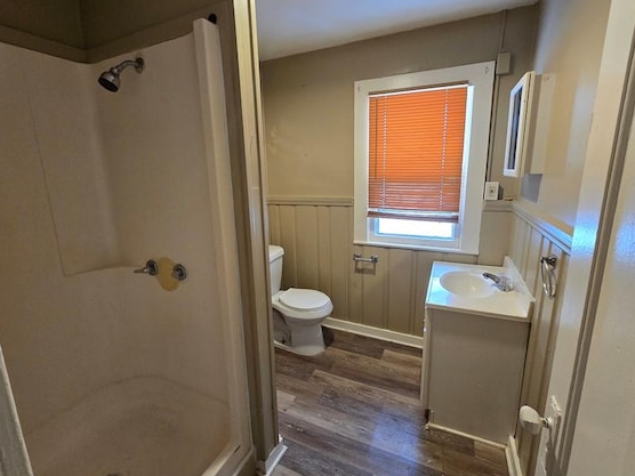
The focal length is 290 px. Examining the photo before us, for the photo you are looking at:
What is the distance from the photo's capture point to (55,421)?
4.28 ft

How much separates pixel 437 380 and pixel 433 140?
148 centimetres

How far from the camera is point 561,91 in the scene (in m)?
1.18

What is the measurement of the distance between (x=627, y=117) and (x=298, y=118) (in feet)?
6.70

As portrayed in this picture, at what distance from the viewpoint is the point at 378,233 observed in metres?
2.26

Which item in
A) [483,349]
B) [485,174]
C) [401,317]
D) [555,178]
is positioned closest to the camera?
[555,178]

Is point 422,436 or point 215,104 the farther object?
point 422,436

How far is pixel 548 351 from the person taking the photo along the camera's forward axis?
109 cm

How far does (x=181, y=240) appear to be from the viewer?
48.4 inches

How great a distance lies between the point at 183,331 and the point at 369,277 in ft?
4.67

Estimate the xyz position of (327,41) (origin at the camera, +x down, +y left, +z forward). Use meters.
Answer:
(-1.38, -0.06, 1.96)

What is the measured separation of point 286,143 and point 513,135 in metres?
1.55

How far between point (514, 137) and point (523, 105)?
21cm

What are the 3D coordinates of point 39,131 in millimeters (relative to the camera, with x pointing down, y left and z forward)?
(-473, 1240, 1204)

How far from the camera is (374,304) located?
7.60ft

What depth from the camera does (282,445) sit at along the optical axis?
1.43 metres

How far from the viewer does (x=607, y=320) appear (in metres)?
0.50

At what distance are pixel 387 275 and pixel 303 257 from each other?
2.39 feet

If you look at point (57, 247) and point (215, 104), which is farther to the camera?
point (57, 247)

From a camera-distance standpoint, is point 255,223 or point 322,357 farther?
point 322,357

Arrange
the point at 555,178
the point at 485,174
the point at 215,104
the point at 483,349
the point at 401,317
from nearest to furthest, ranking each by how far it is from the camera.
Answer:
the point at 215,104 < the point at 555,178 < the point at 483,349 < the point at 485,174 < the point at 401,317

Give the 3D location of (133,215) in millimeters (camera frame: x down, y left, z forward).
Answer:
(-115, 920, 1376)

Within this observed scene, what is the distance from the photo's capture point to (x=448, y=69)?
180cm
